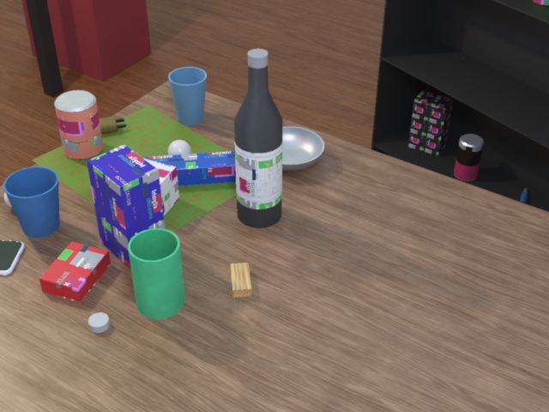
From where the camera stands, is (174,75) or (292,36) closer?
(174,75)

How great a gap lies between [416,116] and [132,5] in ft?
4.947

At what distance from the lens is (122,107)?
3113 millimetres

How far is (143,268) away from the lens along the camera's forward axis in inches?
42.65

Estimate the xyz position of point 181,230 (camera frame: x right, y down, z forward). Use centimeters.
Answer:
(-15.4, 4.1, 130.2)

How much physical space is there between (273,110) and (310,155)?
0.282 metres

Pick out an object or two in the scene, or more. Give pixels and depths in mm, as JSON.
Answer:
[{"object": "can", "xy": [79, 124], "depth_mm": 1412}, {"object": "plug", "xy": [111, 124], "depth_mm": 1524}]

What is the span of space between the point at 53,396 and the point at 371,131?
2.123 metres

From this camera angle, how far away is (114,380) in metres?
1.053

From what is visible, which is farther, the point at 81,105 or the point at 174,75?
the point at 174,75

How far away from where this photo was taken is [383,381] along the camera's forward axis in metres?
1.053

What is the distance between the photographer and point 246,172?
4.081ft

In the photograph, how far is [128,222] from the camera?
1.168 m

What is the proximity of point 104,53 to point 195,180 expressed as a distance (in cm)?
199.1

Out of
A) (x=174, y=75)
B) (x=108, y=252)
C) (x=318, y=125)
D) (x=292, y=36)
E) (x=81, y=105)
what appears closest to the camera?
(x=108, y=252)

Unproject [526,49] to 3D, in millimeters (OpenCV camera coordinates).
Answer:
(658, -409, 2051)

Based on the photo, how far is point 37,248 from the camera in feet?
4.148

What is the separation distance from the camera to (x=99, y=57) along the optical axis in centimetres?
320.8
